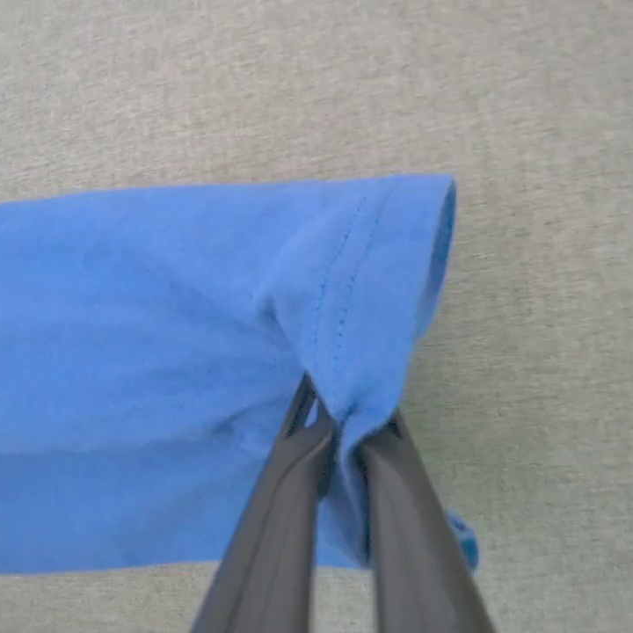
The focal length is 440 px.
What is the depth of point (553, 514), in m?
0.13
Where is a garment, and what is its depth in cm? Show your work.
Location: (51, 350)
Endpoints: (110, 191), (128, 566)
Apparent span = sqrt((128 - 110)^2 + (566 - 191)^2) = 375 px
Real span: about 13.8 cm
Depth = focal length * real span / apparent span = 440 * 13.8 / 375 = 16.2 cm
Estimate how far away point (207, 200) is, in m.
0.14
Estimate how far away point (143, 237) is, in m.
0.15
